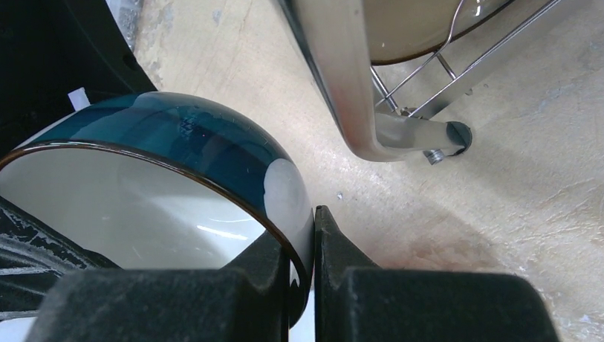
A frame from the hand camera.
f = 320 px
The surface at <556, 243> lies at roughly 18.7 cm from the camera.
The surface at <399, 236> lies at roughly 25.1 cm from the camera.
The surface at <408, 215> lies at roughly 24.5 cm from the camera.
The surface at <246, 135> lies at roughly 11.3 cm from the camera.
The surface at <230, 76> lies at roughly 36.5 cm from the camera.
The surface at <298, 103> lies at roughly 30.6 cm from the camera.
From where the picture was taken, the surface at <175, 265> is about 16.5 cm away.
Measured point to point, the surface at <298, 103> and the surface at <408, 215> are 14.2 cm apart.
